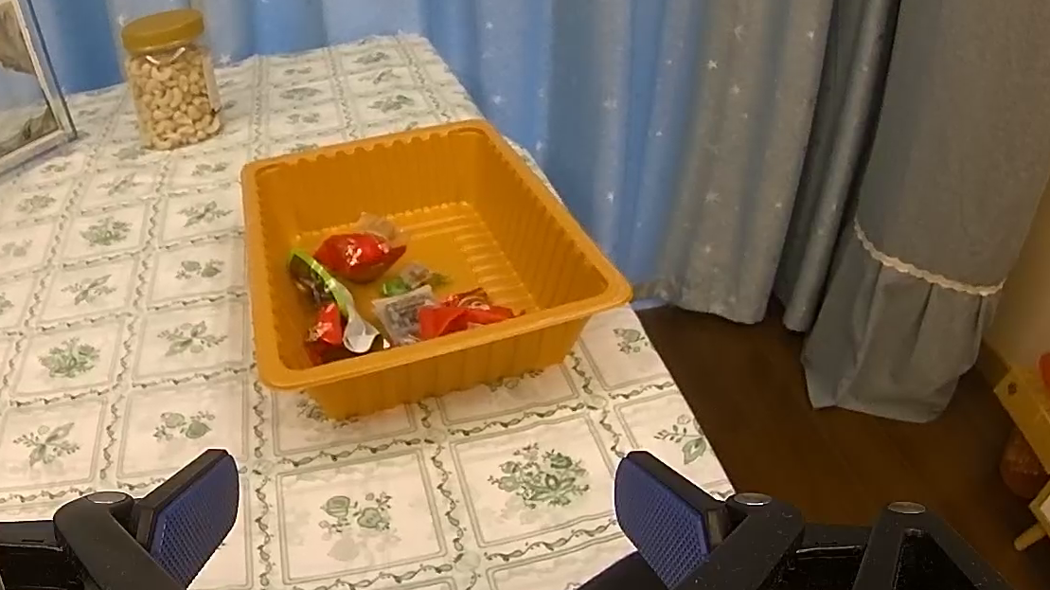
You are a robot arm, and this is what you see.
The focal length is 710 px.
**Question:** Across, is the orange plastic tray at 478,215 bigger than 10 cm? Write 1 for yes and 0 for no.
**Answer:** 1

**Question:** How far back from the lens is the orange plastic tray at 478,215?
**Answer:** 0.589 m.

